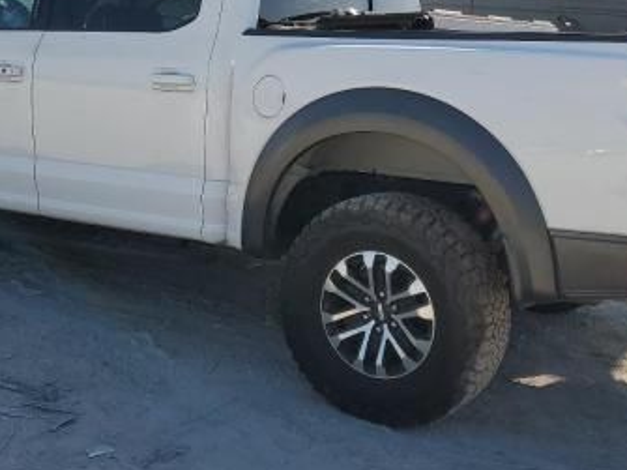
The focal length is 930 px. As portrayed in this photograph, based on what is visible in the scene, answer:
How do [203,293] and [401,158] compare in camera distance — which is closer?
[401,158]

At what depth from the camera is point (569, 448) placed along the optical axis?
362cm

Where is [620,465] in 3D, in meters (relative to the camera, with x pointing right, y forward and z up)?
(1.11, 3.52, -0.83)

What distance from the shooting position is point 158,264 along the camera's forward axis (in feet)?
17.8

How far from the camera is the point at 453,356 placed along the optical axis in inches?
134

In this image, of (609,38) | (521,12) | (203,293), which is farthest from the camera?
(521,12)

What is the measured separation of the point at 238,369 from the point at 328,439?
2.27 ft

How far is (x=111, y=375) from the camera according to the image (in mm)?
3877

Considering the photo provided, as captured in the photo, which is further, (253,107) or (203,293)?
(203,293)

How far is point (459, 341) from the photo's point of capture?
338 centimetres

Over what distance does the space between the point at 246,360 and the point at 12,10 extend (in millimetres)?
2098

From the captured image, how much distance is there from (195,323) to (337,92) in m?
1.56

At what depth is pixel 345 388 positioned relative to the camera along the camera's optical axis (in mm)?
3643

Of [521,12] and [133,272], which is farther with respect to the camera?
[521,12]

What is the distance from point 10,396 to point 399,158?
178 cm

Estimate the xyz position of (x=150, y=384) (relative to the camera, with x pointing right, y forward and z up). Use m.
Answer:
(-0.67, 3.82, -0.61)

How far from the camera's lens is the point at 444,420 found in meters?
3.74

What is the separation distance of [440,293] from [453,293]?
2.0 inches

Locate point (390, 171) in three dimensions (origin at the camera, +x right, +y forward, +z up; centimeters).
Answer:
(30, 365, 25)

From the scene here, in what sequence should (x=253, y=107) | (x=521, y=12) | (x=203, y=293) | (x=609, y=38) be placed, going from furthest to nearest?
(x=521, y=12) → (x=203, y=293) → (x=253, y=107) → (x=609, y=38)

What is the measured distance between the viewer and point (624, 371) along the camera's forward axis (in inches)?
176

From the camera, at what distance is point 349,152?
146 inches

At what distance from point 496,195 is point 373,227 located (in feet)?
1.59
